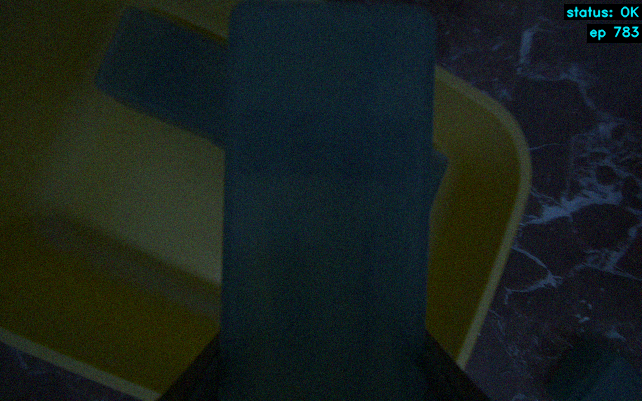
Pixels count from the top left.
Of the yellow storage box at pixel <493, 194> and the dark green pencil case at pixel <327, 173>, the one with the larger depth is the yellow storage box.
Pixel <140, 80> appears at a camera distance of 17.0 centimeters.
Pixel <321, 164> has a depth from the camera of 7.5 centimeters.
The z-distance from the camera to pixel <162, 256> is 19.9 centimeters.
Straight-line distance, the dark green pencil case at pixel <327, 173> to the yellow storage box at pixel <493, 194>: 15.6 centimeters.
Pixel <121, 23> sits 17.0 centimeters from the camera.
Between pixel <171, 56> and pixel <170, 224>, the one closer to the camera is pixel <171, 56>.
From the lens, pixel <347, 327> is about 7.4 centimeters away.
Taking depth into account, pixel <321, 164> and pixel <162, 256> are 19.6 centimeters apart.
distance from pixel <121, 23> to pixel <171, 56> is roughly 4.3 centimeters
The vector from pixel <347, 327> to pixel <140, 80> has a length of 21.4 centimeters.
